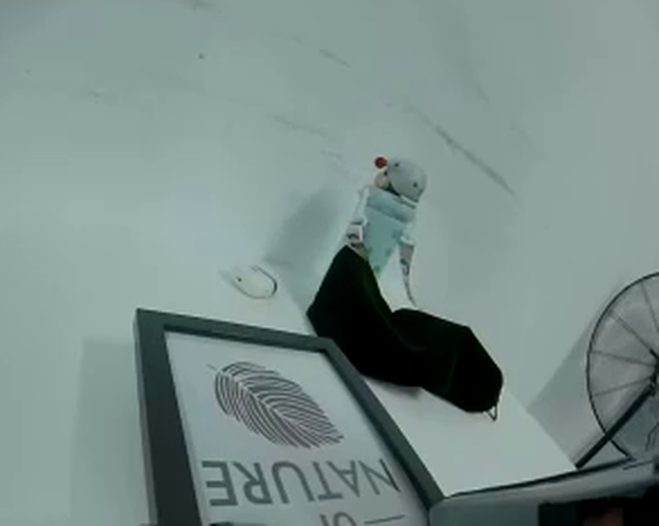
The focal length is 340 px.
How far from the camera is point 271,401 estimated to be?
0.171m

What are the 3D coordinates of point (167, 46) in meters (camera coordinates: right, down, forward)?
(-0.172, -0.286, 0.386)

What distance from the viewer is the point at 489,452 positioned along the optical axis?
1.209 feet

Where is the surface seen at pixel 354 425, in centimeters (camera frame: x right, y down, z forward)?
(1.9, 9.1, 19.0)

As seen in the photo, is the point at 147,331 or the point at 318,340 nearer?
the point at 147,331

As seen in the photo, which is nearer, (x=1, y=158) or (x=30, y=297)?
(x=30, y=297)

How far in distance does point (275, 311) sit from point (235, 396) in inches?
10.05

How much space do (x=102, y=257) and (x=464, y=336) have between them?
0.433 meters

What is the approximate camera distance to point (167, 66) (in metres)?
0.395

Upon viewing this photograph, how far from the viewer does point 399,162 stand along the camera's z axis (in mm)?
505

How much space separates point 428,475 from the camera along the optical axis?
0.581ft

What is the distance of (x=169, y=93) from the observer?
1.341 ft

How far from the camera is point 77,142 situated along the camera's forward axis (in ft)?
1.182

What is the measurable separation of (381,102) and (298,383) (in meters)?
0.517

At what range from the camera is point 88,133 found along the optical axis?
36.6cm

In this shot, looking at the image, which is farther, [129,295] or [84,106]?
[84,106]

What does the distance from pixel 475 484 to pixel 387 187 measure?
37.8 centimetres
